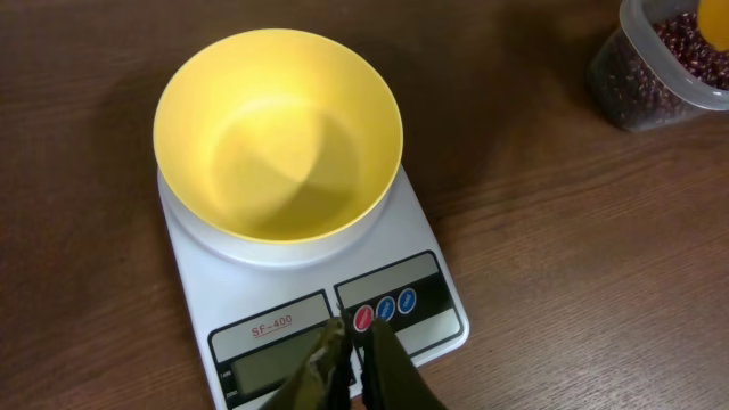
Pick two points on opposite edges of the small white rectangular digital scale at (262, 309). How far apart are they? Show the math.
Physical span ≈ 15.2 cm
Edges: (186, 298), (432, 233)
Span in pixels = √((432 − 186)² + (298 − 233)²) = 254 px
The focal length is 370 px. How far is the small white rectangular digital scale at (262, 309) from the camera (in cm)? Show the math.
Depth = focal length × physical span ÷ span in pixels = 370 × 15.2 ÷ 254 = 22.1 cm
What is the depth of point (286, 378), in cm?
20.3
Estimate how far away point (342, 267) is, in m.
0.224
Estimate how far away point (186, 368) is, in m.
0.213
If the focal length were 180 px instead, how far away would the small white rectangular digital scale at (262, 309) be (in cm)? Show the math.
Depth = focal length × physical span ÷ span in pixels = 180 × 15.2 ÷ 254 = 10.8 cm
